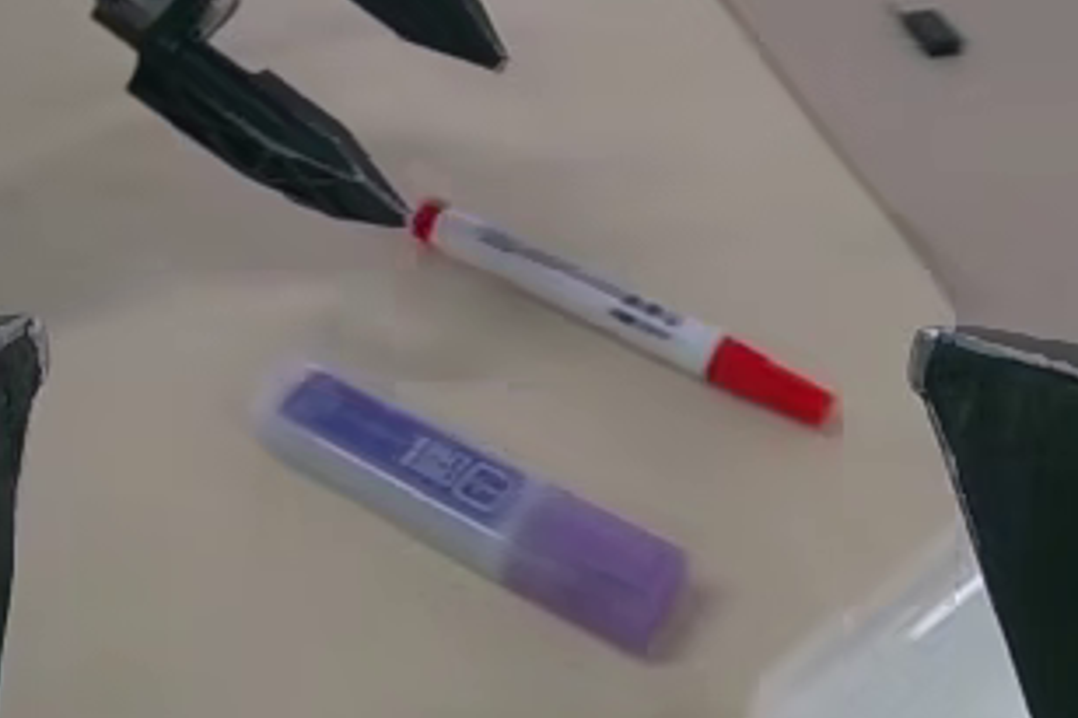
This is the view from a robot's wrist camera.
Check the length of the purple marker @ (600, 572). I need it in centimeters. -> 10.7
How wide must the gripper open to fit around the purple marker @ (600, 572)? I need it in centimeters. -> 2.5
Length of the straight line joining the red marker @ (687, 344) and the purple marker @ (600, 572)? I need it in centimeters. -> 7.9
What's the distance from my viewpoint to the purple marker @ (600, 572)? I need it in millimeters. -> 305
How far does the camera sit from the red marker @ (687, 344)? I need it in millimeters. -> 362
